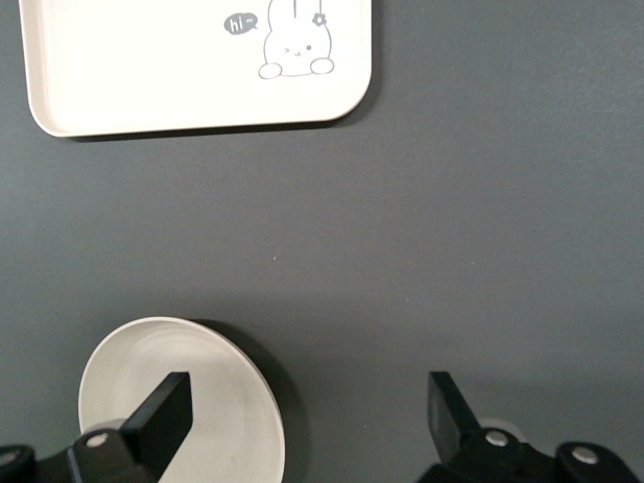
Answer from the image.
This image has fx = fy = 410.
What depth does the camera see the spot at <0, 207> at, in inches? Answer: 15.6 inches
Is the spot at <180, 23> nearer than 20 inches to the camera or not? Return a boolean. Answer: True
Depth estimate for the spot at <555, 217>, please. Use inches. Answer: 10.6 inches
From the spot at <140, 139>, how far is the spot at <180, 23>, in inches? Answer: 3.9 inches
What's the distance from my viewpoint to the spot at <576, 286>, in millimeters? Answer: 270 millimeters
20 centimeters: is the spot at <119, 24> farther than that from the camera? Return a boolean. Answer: True
